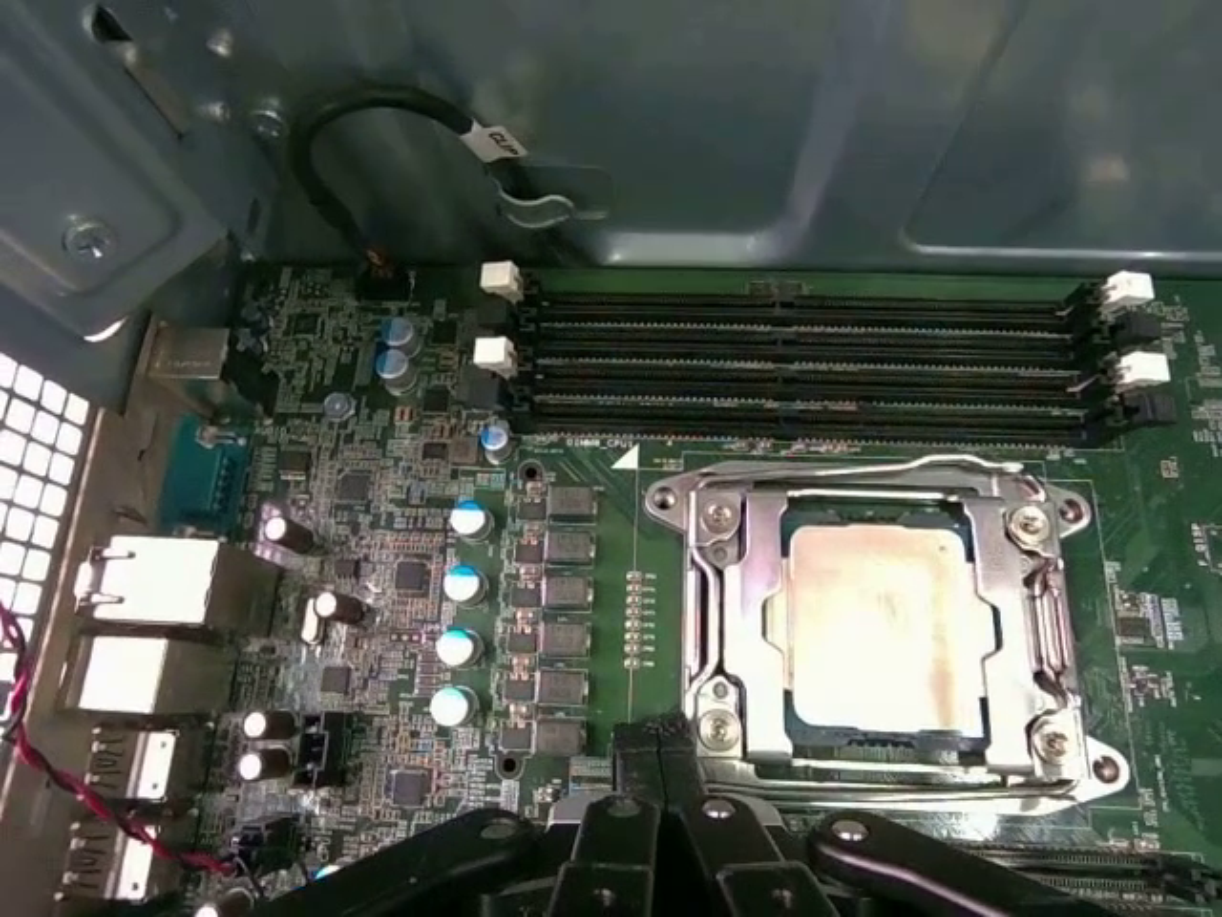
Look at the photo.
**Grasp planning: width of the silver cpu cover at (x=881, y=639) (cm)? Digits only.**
8.3

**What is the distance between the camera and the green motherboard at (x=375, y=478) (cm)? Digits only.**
18.4

